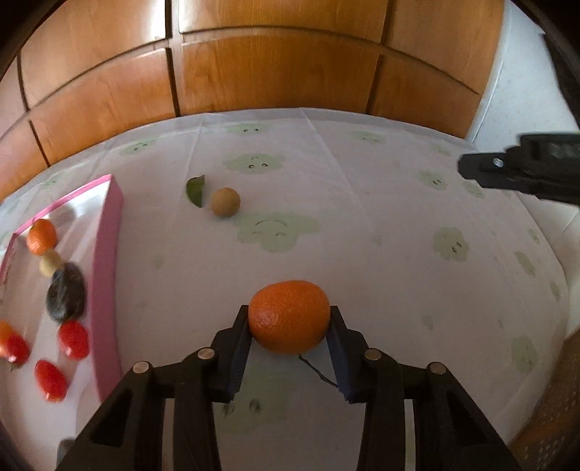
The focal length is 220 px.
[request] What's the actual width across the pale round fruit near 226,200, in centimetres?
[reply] About 2.4 centimetres.
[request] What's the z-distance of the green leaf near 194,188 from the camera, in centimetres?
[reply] About 18.6 centimetres.
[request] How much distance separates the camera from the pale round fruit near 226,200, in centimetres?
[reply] About 16.9 centimetres.
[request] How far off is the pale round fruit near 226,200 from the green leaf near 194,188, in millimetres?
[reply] About 45 millimetres.
